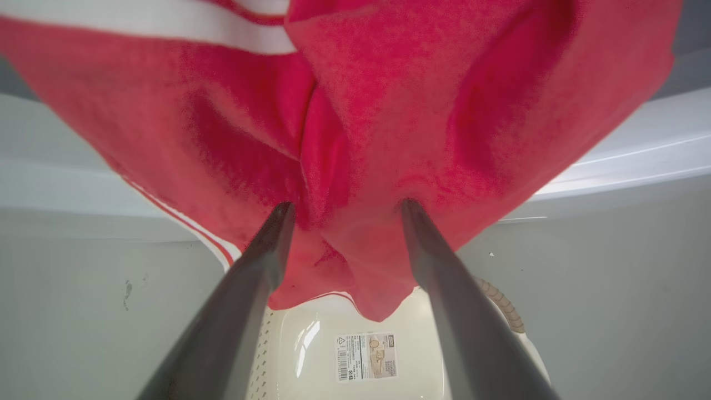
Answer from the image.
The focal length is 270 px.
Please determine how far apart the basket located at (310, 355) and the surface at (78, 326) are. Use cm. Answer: about 33.0 cm
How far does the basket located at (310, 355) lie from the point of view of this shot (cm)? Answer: about 38.4 cm
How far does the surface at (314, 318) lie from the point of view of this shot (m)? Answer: about 0.397 m
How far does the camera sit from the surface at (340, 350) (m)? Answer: about 0.388 m
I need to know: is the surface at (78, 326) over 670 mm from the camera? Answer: no
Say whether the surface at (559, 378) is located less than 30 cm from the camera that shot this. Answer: no
